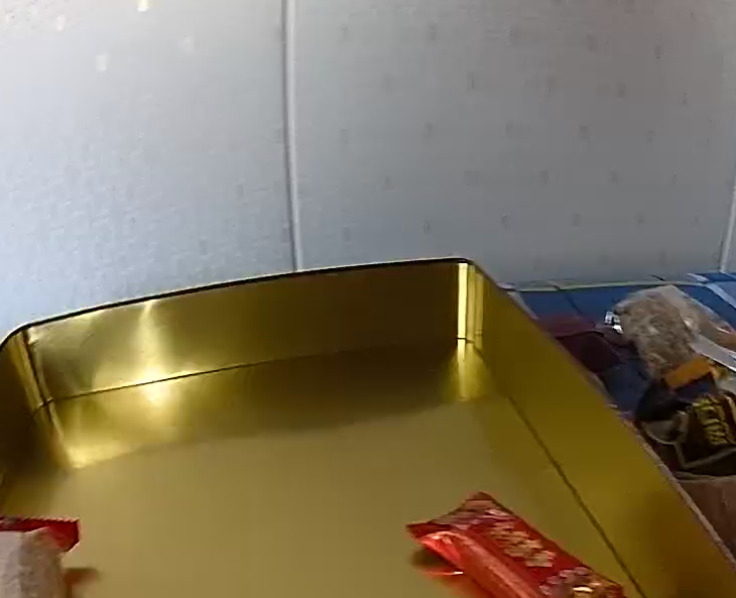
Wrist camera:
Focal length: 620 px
<question>Say the depth of point (513, 180). (Unit: centimetres) Just the number.</question>
<answer>47.7</answer>
<question>I'm wondering how far point (513, 180) is from point (421, 305). (Unit: centimetres) Just the number.</question>
<answer>17.1</answer>
<question>how far is point (206, 93) from point (537, 345) in real life
(Unit: centimetres) Just the number.</question>
<answer>29.9</answer>
<question>What is the depth value of point (162, 222)? (Unit: centimetres) Just the number.</question>
<answer>44.6</answer>
<question>how about point (102, 384), is it farther than 60 centimeters from the camera</question>
<answer>No</answer>
<question>How much deeper does point (206, 93) sit in the image than point (421, 305)? (Unit: centimetres) Just the number.</question>
<answer>5.5</answer>
